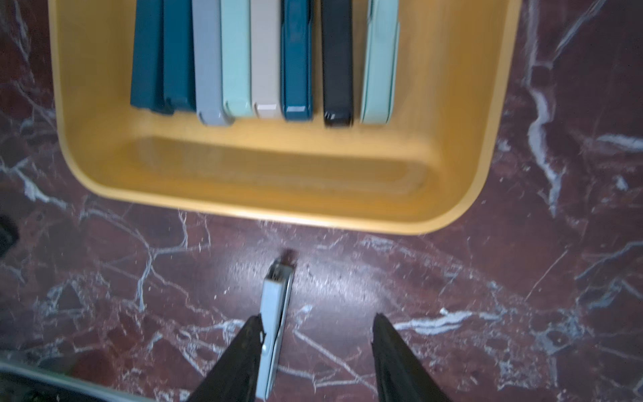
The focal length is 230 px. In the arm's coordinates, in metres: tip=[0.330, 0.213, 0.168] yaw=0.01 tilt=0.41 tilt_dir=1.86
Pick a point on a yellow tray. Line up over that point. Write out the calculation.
Yellow tray: at (398, 178)
Spot straight below the gripper: (334, 236)
Error right in the picture ≈ 0.066 m
Error up in the picture ≈ 0.060 m
Picture right, in the arm's axes = (cos(yaw), sin(yaw)) = (cos(0.01), sin(0.01)) = (1.000, 0.010)
Picture up, in the arm's axes = (-sin(yaw), cos(yaw)) = (-0.010, 1.000)
Move = error right × picture right + error up × picture up = 0.066 × (1.000, 0.010) + 0.060 × (-0.010, 1.000) = (0.065, 0.061) m
Goal = tip + move = (0.330, 0.213) + (0.065, 0.061) = (0.395, 0.274) m
Distance to move = √(0.065² + 0.061²) = 0.089 m
Already lined up (within 0.02 m)? 0.089 ≥ 0.02, so no
